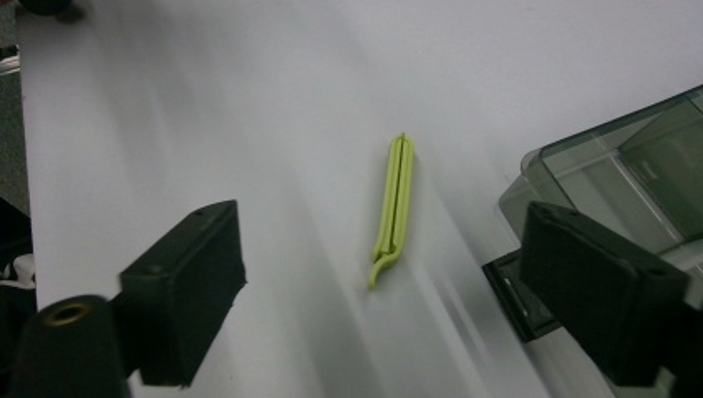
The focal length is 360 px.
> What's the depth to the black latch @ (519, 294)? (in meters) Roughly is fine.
The black latch @ (519, 294) lies at roughly 0.12 meters from the camera.
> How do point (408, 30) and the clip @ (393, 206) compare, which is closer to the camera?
In the depth comparison of point (408, 30) and the clip @ (393, 206), the closer one is the clip @ (393, 206).
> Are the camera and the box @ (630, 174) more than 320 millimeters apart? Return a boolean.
False
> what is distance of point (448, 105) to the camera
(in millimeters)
Looking through the camera, point (448, 105) is about 175 millimeters away.
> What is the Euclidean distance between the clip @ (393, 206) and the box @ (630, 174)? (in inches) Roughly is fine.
Measured in 3D, the distance from the clip @ (393, 206) to the box @ (630, 174) is 4 inches.
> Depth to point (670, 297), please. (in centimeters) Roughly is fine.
The depth of point (670, 297) is 6 centimeters.
